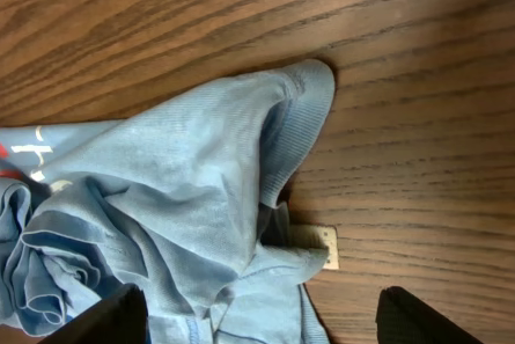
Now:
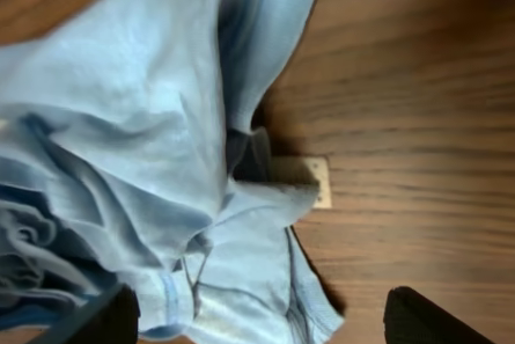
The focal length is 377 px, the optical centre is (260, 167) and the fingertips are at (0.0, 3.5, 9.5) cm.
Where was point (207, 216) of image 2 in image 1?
[234, 272]
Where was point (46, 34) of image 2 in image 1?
[115, 119]
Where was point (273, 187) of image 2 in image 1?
[291, 251]
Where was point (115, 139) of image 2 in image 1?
[164, 206]
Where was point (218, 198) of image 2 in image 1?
[247, 259]
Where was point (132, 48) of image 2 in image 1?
[187, 138]
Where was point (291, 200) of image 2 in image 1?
[305, 262]
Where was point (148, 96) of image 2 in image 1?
[195, 174]
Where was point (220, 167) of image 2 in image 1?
[252, 235]
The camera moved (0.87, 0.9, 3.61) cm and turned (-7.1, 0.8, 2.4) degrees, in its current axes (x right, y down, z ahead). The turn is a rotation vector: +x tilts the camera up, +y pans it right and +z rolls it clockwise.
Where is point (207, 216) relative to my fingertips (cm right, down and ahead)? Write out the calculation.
Match in image 1: (234, 272)
Lens distortion: small
Without the rotation = (234, 272) rotated by (7.1, -0.8, -2.4) degrees = (233, 224)
Disparity in x = 233 - 207 = 26 px
Pixels from centre = 233 - 260 = -27 px
Depth = (focal length * move right - pixels from centre * move ahead) / disparity = (377 * 0.87 - (-27) * 3.61) / 26 = (327.99 - (-97.47)) / 26 = 425.46 / 26 = 16.4 cm
Right of the camera = (x - centre x) * depth / focal length = (207 - 260) * 16.4 / 377 = -2.3 cm
Down from the camera = (y - centre y) * depth / focal length = (216 - 167) * 16.4 / 377 = 2.1 cm
Offset = (right, down, depth) - fingertips = (-2.3, 2.1, 16.4) - (0.0, 3.5, 9.5) = (-2.3, -1.4, 6.9) cm
Would closing now pinch that exact spot? no
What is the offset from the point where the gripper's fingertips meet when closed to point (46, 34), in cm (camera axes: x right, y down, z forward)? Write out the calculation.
Match in image 1: (115, 119)
Lens distortion: small
Without the rotation = (115, 119) rotated by (7.1, -0.8, -2.4) degrees = (103, 77)
Disparity in x = 103 - 46 = 57 px
Pixels from centre = 103 - 260 = -157 px
Depth = (focal length * move right - pixels from centre * move ahead) / disparity = (377 * 0.87 - (-157) * 3.61) / 57 = (327.99 - (-566.77)) / 57 = 894.76 / 57 = 15.7 cm
Right of the camera = (x - centre x) * depth / focal length = (46 - 260) * 15.7 / 377 = -8.9 cm
Down from the camera = (y - centre y) * depth / focal length = (34 - 167) * 15.7 / 377 = -5.5 cm
Offset = (right, down, depth) - fingertips = (-8.9, -5.5, 15.7) - (0.0, 3.5, 9.5) = (-8.9, -9.0, 6.2) cm
Would closing now pinch that exact spot? no
